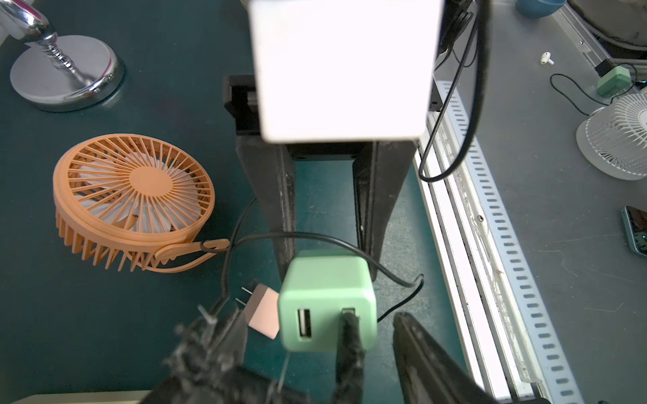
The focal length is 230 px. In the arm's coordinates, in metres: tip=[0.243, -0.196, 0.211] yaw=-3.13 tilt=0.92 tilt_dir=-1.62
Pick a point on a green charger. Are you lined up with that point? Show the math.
Green charger: pixel (328, 300)
Spot straight below the gripper: (320, 324)
Error right in the picture ≈ 0.002 m
Error up in the picture ≈ 0.008 m
Picture right, in the arm's axes = (cos(yaw), sin(yaw)) = (cos(-3.13), sin(-3.13)) = (-1.000, -0.012)
Picture up, in the arm's axes = (-sin(yaw), cos(yaw)) = (0.012, -1.000)
Move = error right × picture right + error up × picture up = 0.002 × (-1.000, -0.012) + 0.008 × (0.012, -1.000) = (-0.002, -0.008) m
Goal = tip + move = (0.243, -0.196) + (-0.002, -0.008) = (0.241, -0.204) m
Length of the move = √((-0.002)² + (-0.008)²) = 0.008 m
Lined up (within 0.02 m)? 0.008 < 0.02, so yes
